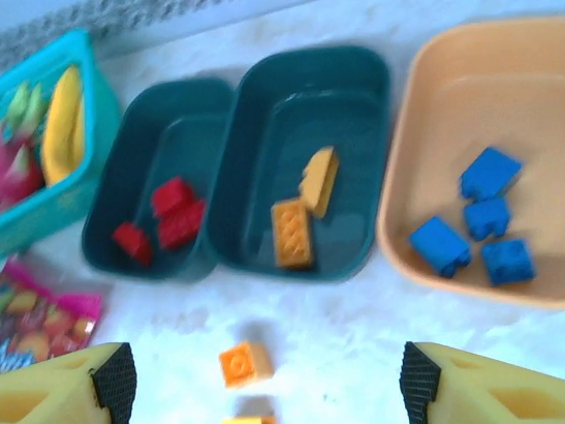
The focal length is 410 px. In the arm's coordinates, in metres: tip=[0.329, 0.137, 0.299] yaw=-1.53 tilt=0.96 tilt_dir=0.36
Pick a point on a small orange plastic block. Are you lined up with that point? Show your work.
Small orange plastic block: pixel (244, 364)
Spot straight below the gripper: (408, 388)
Offset right in the image ≈ -0.131 m
Offset up in the image ≈ 0.020 m
Image right, in the arm's axes = (cos(yaw), sin(yaw)) = (cos(-1.53), sin(-1.53)) = (0.041, -0.999)
Image up, in the arm's axes = (-sin(yaw), cos(yaw)) = (0.999, 0.041)
Move = offset right × image right + offset up × image up = -0.131 × (0.041, -0.999) + 0.020 × (0.999, 0.041) = (0.015, 0.132) m
New position = tip + move = (0.329, 0.137) + (0.015, 0.132) = (0.344, 0.269) m
Length of the move = √(0.015² + 0.132²) = 0.133 m
Lined up (within 0.02 m)? 0.133 ≥ 0.02, so no
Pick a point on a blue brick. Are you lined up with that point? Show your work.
Blue brick: pixel (506, 259)
Spot straight below the gripper: (408, 388)
Offset right in the image ≈ 0.091 m
Offset up in the image ≈ 0.091 m
Image right, in the arm's axes = (cos(yaw), sin(yaw)) = (cos(-1.53), sin(-1.53)) = (0.041, -0.999)
Image up, in the arm's axes = (-sin(yaw), cos(yaw)) = (0.999, 0.041)
Move = offset right × image right + offset up × image up = 0.091 × (0.041, -0.999) + 0.091 × (0.999, 0.041) = (0.095, -0.087) m
New position = tip + move = (0.329, 0.137) + (0.095, -0.087) = (0.424, 0.050) m
Length of the move = √(0.095² + (-0.087)²) = 0.129 m
Lined up (within 0.02 m)? 0.129 ≥ 0.02, so no
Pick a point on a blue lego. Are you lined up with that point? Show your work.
Blue lego: pixel (435, 241)
Spot straight below the gripper: (408, 388)
Offset right in the image ≈ 0.042 m
Offset up in the image ≈ 0.110 m
Image right, in the arm's axes = (cos(yaw), sin(yaw)) = (cos(-1.53), sin(-1.53)) = (0.041, -0.999)
Image up, in the arm's axes = (-sin(yaw), cos(yaw)) = (0.999, 0.041)
Move = offset right × image right + offset up × image up = 0.042 × (0.041, -0.999) + 0.110 × (0.999, 0.041) = (0.112, -0.037) m
New position = tip + move = (0.329, 0.137) + (0.112, -0.037) = (0.441, 0.100) m
Length of the move = √(0.112² + (-0.037)²) = 0.118 m
Lined up (within 0.02 m)? 0.118 ≥ 0.02, so no
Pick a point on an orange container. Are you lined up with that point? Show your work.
Orange container: pixel (510, 85)
Spot straight below the gripper: (408, 388)
Offset right in the image ≈ 0.135 m
Offset up in the image ≈ 0.265 m
Image right, in the arm's axes = (cos(yaw), sin(yaw)) = (cos(-1.53), sin(-1.53)) = (0.041, -0.999)
Image up, in the arm's axes = (-sin(yaw), cos(yaw)) = (0.999, 0.041)
Move = offset right × image right + offset up × image up = 0.135 × (0.041, -0.999) + 0.265 × (0.999, 0.041) = (0.270, -0.124) m
New position = tip + move = (0.329, 0.137) + (0.270, -0.124) = (0.599, 0.013) m
Length of the move = √(0.270² + (-0.124)²) = 0.297 m
Lined up (within 0.02 m)? 0.297 ≥ 0.02, so no
